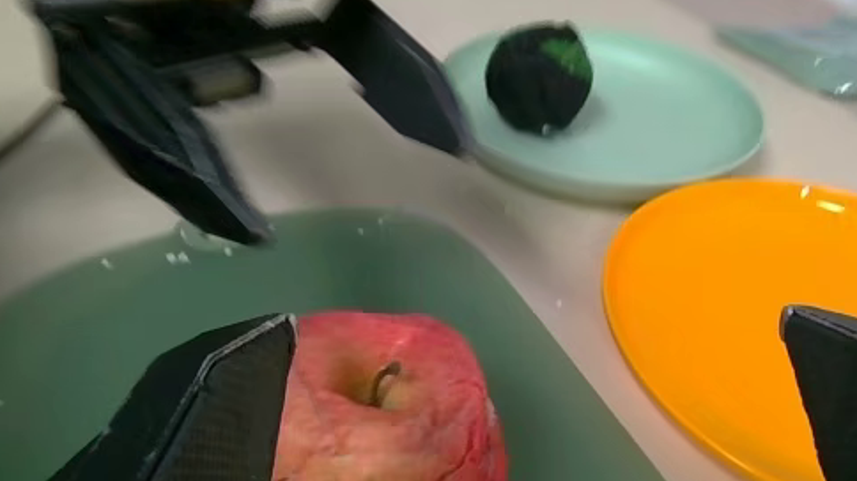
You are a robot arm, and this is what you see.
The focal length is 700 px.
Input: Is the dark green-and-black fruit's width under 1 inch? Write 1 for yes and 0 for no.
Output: 0
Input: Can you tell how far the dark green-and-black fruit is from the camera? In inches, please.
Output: 15.0 inches
